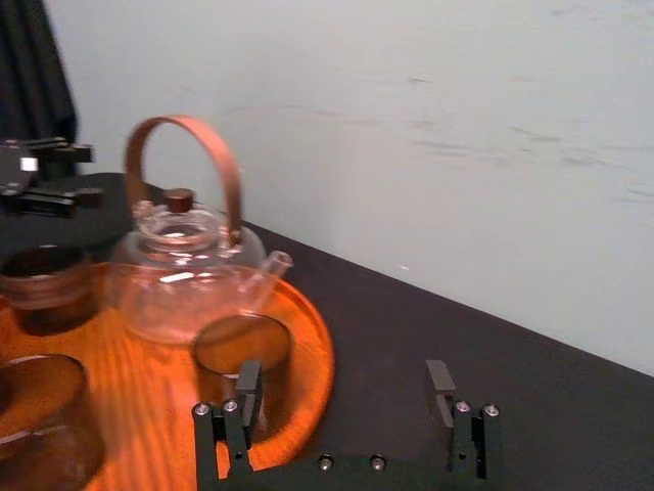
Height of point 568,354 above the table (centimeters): 0
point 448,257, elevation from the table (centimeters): 4
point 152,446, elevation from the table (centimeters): 0
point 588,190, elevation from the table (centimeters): 14
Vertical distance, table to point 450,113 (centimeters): 19
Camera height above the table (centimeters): 23
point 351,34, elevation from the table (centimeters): 26
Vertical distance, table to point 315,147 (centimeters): 13
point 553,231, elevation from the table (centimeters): 10
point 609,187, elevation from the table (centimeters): 15
